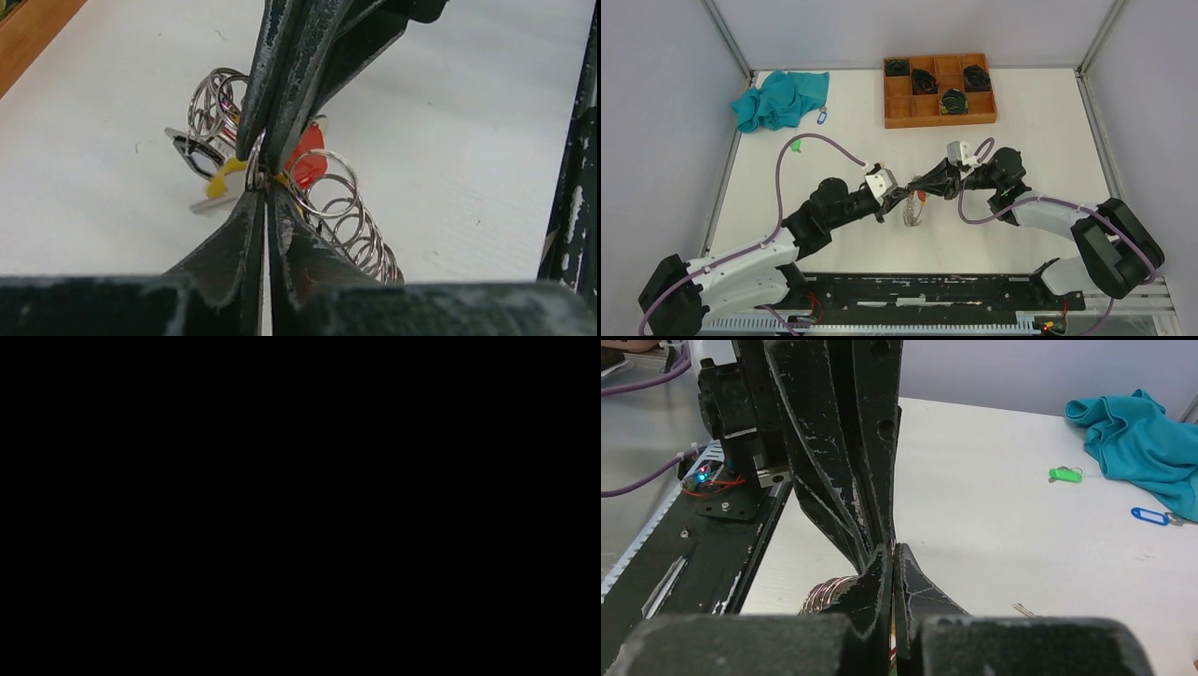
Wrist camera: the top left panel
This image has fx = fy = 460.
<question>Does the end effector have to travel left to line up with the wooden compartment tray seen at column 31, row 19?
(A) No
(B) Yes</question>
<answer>(B)</answer>
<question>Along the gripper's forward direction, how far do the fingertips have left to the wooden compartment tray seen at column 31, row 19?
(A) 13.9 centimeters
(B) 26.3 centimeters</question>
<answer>(B)</answer>
